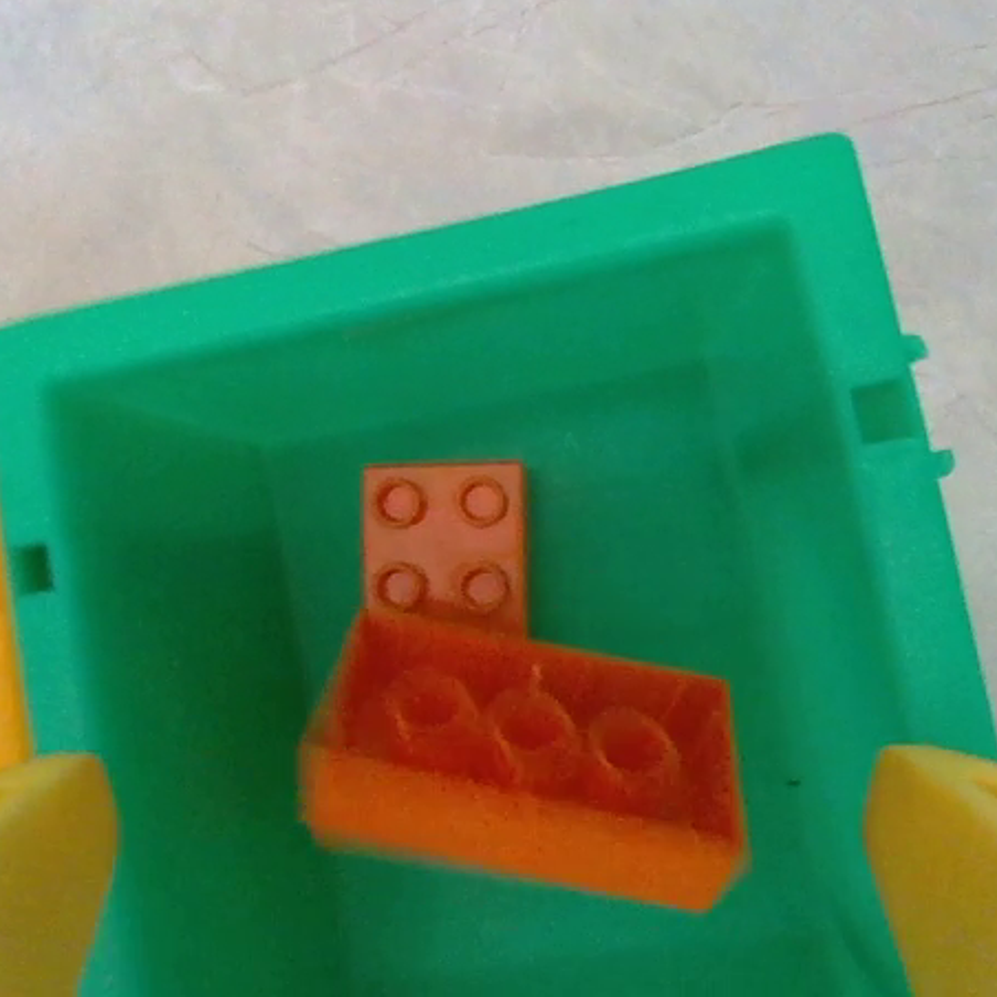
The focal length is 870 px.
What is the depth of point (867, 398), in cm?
10.4
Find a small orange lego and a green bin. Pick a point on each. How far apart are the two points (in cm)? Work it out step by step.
Small orange lego: pixel (444, 534), depth ≈ 16.5 cm
Green bin: pixel (881, 601), depth ≈ 10.2 cm
Offset across the image ≈ 5.4 cm
Depth offset = 16.5 − 10.2 = 6.3 cm
Distance = √(offset across the image² + depth offset²) = √(5.4² + 6.3²) = 8.3 cm
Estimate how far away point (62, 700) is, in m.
0.114
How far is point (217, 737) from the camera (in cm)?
14.5
